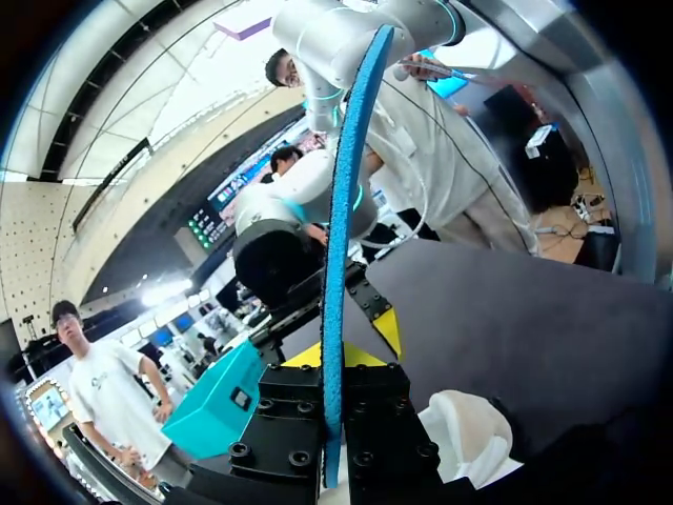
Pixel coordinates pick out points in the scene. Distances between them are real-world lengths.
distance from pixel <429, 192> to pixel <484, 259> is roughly 40.8 cm
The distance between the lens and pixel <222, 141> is 463.3 cm.
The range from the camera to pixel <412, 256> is 67.6 cm.
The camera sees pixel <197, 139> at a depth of 430.2 cm.
